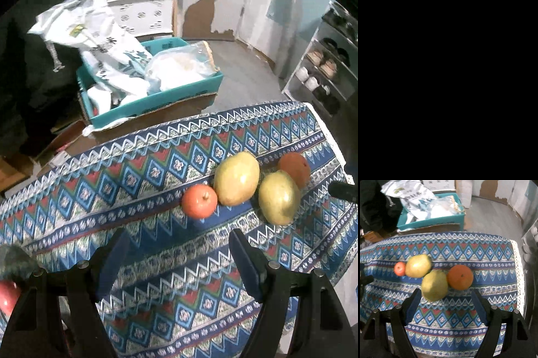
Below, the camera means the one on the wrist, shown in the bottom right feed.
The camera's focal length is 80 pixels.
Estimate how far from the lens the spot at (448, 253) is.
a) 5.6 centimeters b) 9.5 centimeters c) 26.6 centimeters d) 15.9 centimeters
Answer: c
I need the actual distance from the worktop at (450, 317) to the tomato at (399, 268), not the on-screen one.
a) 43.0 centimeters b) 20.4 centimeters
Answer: b
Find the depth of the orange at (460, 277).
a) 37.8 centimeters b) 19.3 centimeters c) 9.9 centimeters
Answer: b
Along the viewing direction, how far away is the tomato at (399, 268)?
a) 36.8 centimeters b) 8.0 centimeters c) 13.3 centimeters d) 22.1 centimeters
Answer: d
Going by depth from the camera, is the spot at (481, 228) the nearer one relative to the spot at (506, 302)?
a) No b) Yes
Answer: a
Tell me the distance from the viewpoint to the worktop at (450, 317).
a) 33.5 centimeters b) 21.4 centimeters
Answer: b
